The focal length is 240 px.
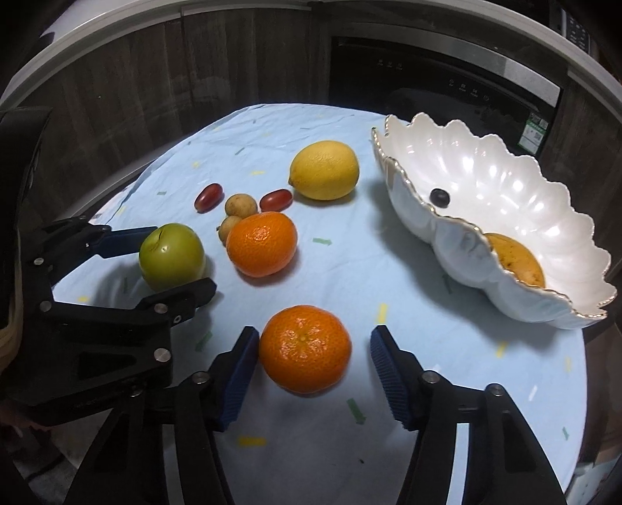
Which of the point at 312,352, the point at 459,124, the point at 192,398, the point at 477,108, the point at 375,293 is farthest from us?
the point at 477,108

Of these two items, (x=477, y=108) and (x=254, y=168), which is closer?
(x=254, y=168)

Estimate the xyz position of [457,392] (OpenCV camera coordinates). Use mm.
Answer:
(53, 47, 69)

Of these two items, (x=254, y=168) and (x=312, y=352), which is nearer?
(x=312, y=352)

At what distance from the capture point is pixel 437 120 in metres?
0.42

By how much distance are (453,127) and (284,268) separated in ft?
0.92

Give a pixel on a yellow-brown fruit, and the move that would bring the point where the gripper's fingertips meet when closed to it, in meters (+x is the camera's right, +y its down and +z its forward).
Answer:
(519, 262), offset (0.136, -0.040, -0.013)

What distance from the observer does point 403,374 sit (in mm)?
79

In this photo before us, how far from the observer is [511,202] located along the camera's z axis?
0.22 meters

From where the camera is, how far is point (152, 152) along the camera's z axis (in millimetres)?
411

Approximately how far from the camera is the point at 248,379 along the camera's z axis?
0.321 ft

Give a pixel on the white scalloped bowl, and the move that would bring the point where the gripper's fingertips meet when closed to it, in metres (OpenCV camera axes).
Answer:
(459, 249), offset (0.075, -0.046, -0.019)

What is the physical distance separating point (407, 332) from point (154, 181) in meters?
0.31

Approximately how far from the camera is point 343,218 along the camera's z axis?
200 millimetres

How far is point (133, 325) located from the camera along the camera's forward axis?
3.05 inches

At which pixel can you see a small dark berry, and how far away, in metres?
(439, 196), 0.201 metres

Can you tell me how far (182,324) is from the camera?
0.444 ft

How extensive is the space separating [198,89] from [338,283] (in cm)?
55.1

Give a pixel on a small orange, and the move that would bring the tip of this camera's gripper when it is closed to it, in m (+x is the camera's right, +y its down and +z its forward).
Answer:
(305, 348), offset (-0.005, -0.001, -0.028)

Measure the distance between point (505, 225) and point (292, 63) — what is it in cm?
65.1

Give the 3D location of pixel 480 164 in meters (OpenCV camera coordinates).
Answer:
(0.218, -0.135, 0.237)
